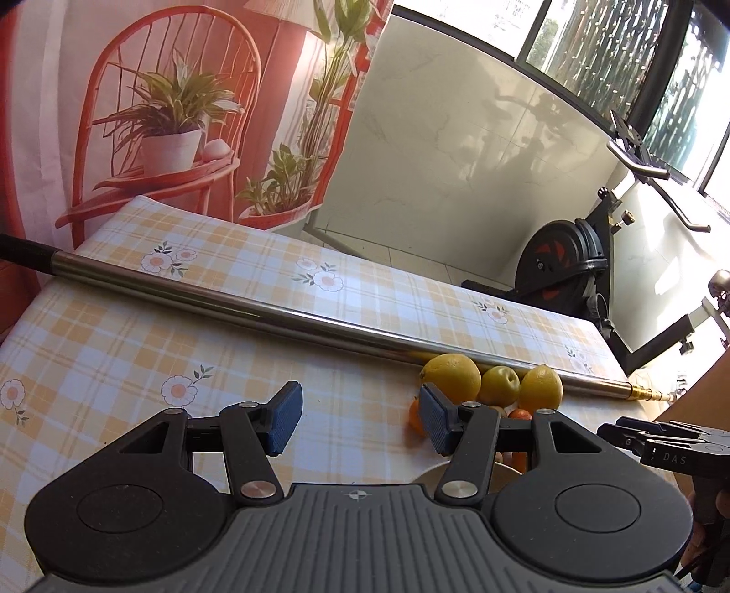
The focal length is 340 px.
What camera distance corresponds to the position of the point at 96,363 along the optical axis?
0.232m

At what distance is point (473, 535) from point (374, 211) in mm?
1460

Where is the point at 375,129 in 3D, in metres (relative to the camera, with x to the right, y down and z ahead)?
(0.064, -0.697, 1.194)

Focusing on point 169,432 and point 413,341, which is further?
point 413,341

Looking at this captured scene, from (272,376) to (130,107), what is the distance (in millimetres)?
495

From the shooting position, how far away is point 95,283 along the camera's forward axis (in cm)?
27.8

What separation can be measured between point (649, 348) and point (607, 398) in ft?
1.818

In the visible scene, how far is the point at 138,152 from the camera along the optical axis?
46.4cm

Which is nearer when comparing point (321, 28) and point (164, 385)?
point (164, 385)

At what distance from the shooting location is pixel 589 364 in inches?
19.53

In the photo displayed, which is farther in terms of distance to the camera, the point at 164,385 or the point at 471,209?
the point at 471,209

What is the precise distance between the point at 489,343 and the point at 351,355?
211mm

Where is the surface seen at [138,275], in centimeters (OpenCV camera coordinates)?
(-22.0, -3.4, 29.0)

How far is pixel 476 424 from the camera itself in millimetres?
88

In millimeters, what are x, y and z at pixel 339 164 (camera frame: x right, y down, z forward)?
(-76, -577, 1281)

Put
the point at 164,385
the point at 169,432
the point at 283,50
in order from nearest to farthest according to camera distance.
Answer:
the point at 169,432 < the point at 164,385 < the point at 283,50

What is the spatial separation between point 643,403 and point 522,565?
26.99 inches

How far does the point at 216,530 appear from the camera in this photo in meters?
0.046

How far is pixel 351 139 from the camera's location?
121.6 centimetres

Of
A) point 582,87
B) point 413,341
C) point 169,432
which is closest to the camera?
point 169,432

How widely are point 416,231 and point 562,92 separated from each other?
3.223ft

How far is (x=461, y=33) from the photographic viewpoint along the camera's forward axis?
0.985 metres

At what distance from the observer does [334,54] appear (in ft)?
2.433
